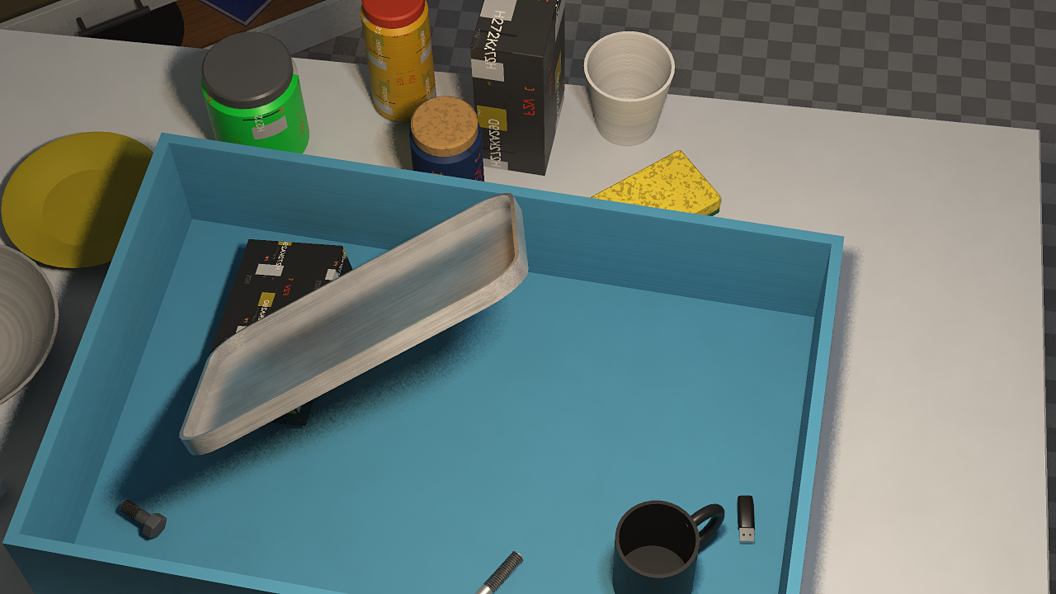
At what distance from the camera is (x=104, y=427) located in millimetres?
1503

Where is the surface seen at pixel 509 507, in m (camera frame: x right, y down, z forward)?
(-0.016, 0.177, 1.486)

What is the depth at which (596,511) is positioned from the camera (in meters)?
1.48

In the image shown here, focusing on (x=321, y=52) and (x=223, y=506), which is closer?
(x=223, y=506)

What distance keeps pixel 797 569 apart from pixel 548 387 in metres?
0.31

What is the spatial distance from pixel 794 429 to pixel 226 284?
1.729 ft

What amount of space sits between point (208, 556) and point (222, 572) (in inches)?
5.48

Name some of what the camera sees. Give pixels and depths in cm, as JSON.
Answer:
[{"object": "tray", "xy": [358, 322], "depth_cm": 140.8}, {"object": "cup", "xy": [628, 77], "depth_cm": 169.7}]

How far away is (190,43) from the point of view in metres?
2.72

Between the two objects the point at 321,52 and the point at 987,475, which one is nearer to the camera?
the point at 987,475

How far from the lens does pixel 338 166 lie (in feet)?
5.03

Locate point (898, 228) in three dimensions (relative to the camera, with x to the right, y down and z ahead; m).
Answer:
(0.342, -0.063, 1.634)

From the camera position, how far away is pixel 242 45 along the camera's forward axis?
1617 millimetres

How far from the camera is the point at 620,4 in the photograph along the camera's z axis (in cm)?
289.4

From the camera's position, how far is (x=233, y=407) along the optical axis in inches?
54.27

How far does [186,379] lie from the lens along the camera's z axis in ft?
5.11

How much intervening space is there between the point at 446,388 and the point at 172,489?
0.25m

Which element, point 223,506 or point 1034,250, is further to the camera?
point 1034,250
